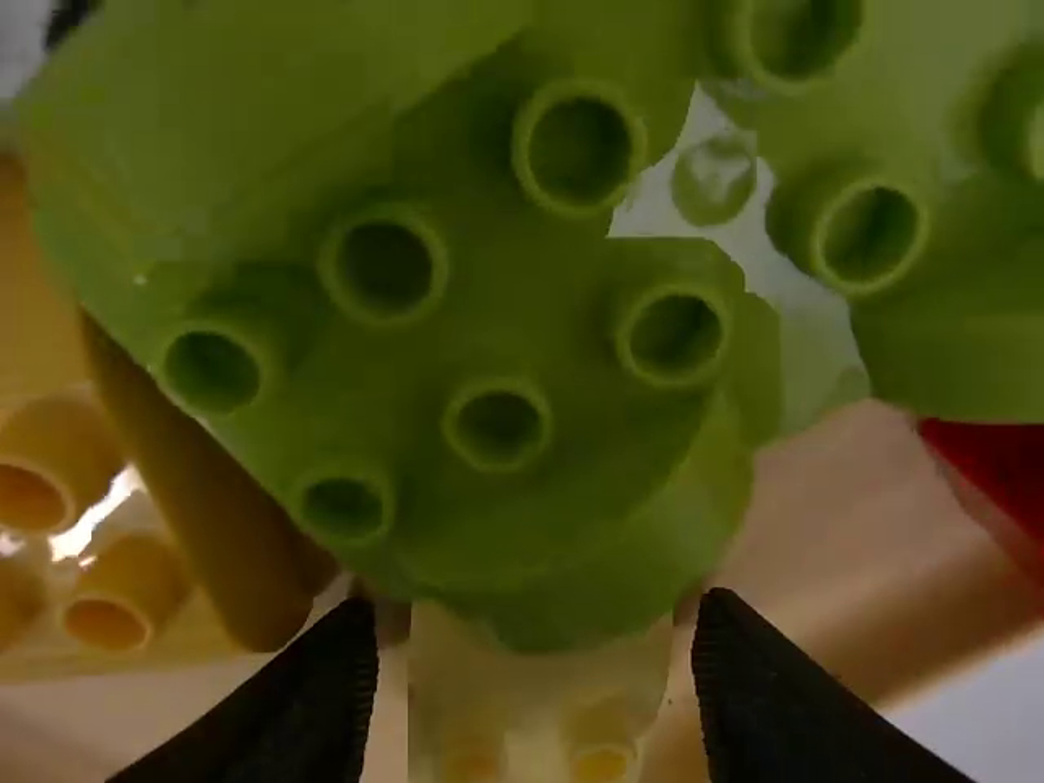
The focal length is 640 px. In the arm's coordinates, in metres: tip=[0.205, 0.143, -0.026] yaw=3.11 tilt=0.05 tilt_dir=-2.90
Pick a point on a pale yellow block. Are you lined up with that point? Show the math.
Pale yellow block: at (539, 684)
Where the gripper would land: (539, 628)
Offset right in the image ≈ -0.001 m
Offset up in the image ≈ 0.000 m
Image right, in the arm's axes = (cos(yaw), sin(yaw)) = (cos(3.11), sin(3.11)) = (-1.000, 0.032)
Image up, in the arm's axes = (-sin(yaw), cos(yaw)) = (-0.032, -1.000)
Move = offset right × image right + offset up × image up = -0.001 × (-1.000, 0.032) + 0.000 × (-0.032, -1.000) = (0.001, 0.000) m
Target = tip + move = (0.205, 0.143) + (0.001, 0.000) = (0.206, 0.143) m
Distance to move = √(0.001² + 0.000²) = 0.001 m
Lined up (within 0.02 m)? 0.001 < 0.02, so yes
